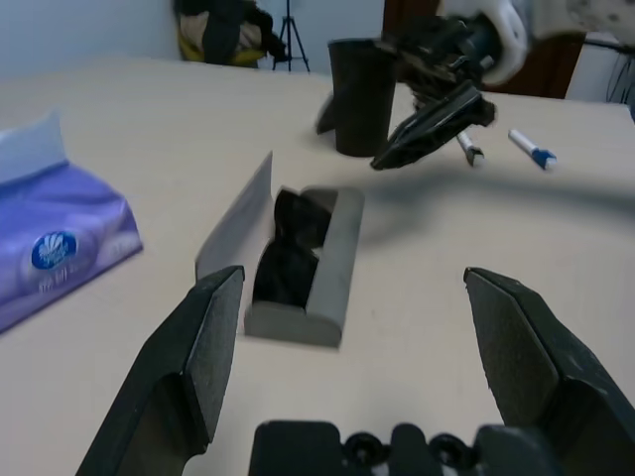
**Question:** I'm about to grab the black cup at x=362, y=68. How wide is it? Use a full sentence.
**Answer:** Edge to edge, the black cup at x=362, y=68 spans 6 centimetres.

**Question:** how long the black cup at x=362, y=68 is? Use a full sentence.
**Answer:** Judging from the image, the black cup at x=362, y=68 is about 13 centimetres long.

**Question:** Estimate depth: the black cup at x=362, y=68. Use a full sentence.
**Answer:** In camera coordinates, the black cup at x=362, y=68 has a depth of 38 centimetres.

